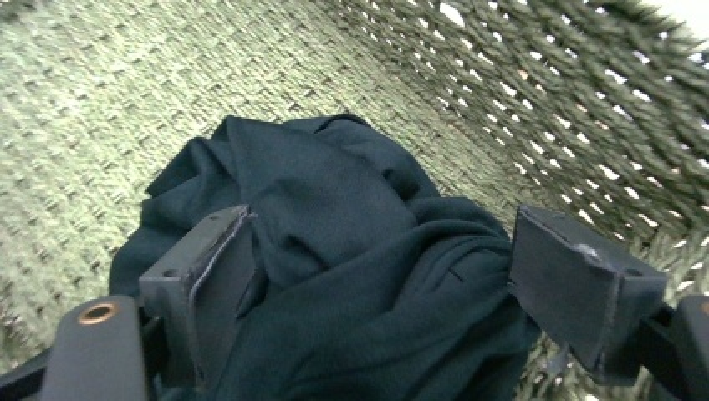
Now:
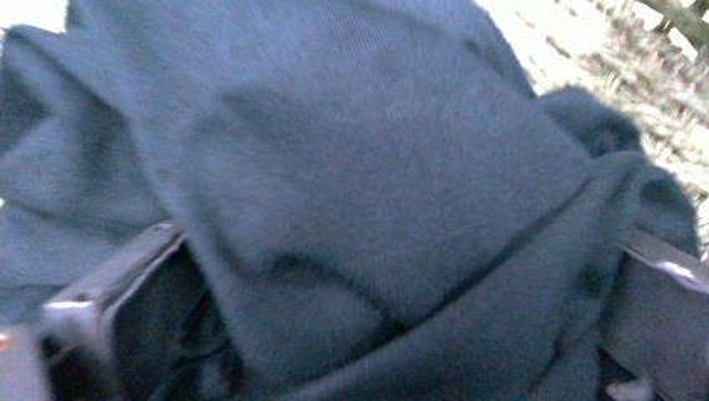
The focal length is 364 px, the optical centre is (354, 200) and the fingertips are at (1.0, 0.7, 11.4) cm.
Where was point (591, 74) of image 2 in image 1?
[487, 196]
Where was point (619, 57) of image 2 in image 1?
[504, 188]
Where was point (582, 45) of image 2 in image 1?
[483, 179]
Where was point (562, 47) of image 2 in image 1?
[472, 179]
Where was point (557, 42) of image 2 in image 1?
[469, 176]
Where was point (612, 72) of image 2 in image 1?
[501, 196]
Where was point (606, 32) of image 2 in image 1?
[497, 174]
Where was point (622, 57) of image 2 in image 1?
[506, 189]
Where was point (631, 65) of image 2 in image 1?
[511, 194]
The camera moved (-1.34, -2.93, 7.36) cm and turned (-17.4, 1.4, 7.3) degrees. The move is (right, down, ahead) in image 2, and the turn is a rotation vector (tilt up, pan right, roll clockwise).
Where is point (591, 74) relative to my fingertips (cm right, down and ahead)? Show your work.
Match in image 1: (487, 196)
Lens distortion: small
Corrected for the turn = (487, 196) rotated by (17.4, -1.4, -7.3) degrees = (475, 65)
Disparity in x = 475 − 591 = -116 px
Pixels from centre = 475 − 354 = 121 px
Depth = (focal length × move right − pixels from centre × move ahead) / disparity = (364 × (-1.34) − 121 × 7.36) / (-116) = (-487.76 − 890.56) / (-116) = -1378.32 / (-116) = 11.9 cm
Right of the camera = (x − centre x) × depth / focal length = (591 − 354) × 11.9 / 364 = 7.7 cm
Down from the camera = (y − centre y) × depth / focal length = (74 − 200) × 11.9 / 364 = -4.1 cm
From the fingertips = (right, down, depth) − fingertips = (7.7, -4.1, 11.9) − (1.0, 0.7, 11.4) = (6.7, -4.8, 0.5) cm
Between the fingers? no
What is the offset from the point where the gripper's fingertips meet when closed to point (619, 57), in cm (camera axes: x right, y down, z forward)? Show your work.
Match in image 1: (504, 188)
Lens distortion: small
Corrected for the turn = (504, 188) rotated by (17.4, -1.4, -7.3) degrees = (493, 53)
Disparity in x = 493 − 619 = -126 px
Pixels from centre = 493 − 354 = 139 px
Depth = (focal length × move right − pixels from centre × move ahead) / disparity = (364 × (-1.34) − 139 × 7.36) / (-126) = (-487.76 − 1023.04) / (-126) = -1510.8 / (-126) = 12.0 cm
Right of the camera = (x − centre x) × depth / focal length = (619 − 354) × 12.0 / 364 = 8.7 cm
Down from the camera = (y − centre y) × depth / focal length = (57 − 200) × 12.0 / 364 = -4.7 cm
From the fingertips = (right, down, depth) − fingertips = (8.7, -4.7, 12.0) − (1.0, 0.7, 11.4) = (7.7, -5.4, 0.6) cm
Between the fingers? no
